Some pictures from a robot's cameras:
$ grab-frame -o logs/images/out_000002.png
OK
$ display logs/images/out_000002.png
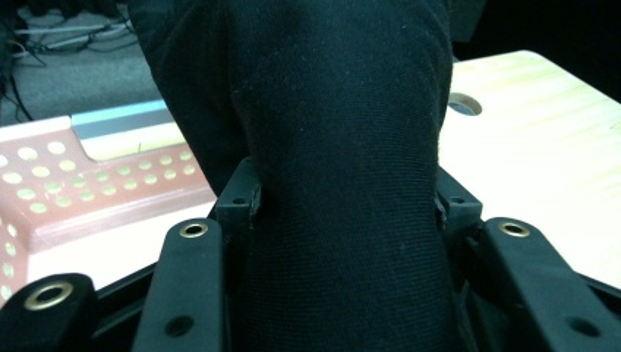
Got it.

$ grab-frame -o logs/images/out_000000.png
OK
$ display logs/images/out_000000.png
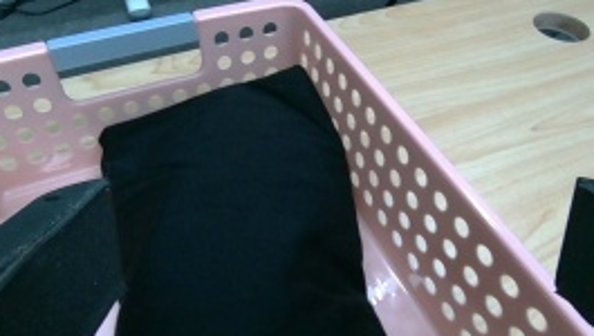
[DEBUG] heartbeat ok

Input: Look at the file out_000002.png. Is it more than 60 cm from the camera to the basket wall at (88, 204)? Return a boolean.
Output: false
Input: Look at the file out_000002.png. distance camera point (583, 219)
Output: From the lens, point (583, 219) is about 31.1 cm away.
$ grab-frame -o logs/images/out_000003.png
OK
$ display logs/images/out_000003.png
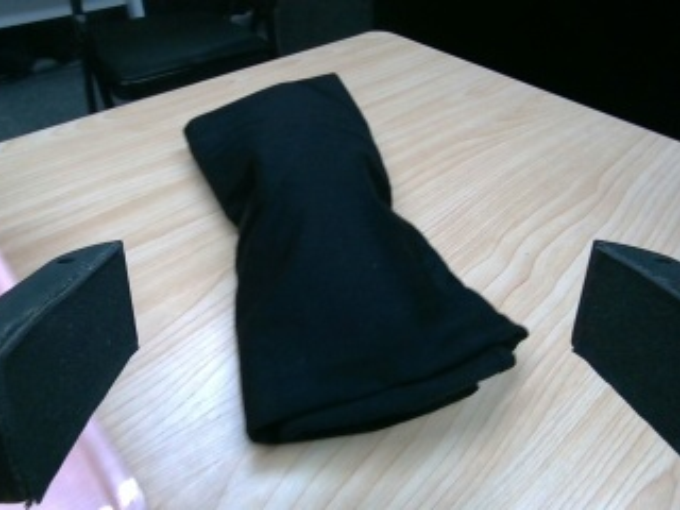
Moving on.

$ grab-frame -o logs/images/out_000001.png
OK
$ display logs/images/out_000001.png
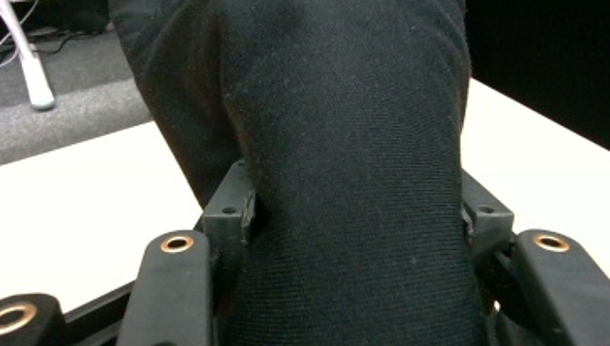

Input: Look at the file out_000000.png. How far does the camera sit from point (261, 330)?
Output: Point (261, 330) sits 17.8 cm from the camera.
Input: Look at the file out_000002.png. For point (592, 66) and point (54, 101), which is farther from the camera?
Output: Of point (592, 66) and point (54, 101), the more distant from the viewpoint is point (54, 101).
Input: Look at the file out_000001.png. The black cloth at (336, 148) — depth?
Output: From the lens, the black cloth at (336, 148) is about 7.4 cm away.
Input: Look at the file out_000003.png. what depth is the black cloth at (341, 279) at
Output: The distance from the camera to the black cloth at (341, 279) is 22.1 cm.
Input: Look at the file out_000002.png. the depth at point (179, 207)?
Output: The estimated depth of point (179, 207) from the camera is 26.1 cm.
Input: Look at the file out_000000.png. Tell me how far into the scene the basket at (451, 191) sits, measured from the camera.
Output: The distance from the camera to the basket at (451, 191) is 20.1 cm.
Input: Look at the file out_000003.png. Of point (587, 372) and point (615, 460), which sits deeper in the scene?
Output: Of point (587, 372) and point (615, 460), the more remote from the camera is point (587, 372).
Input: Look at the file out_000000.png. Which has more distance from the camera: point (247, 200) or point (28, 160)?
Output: Between point (28, 160) and point (247, 200), the object deeper in the scene is point (28, 160).
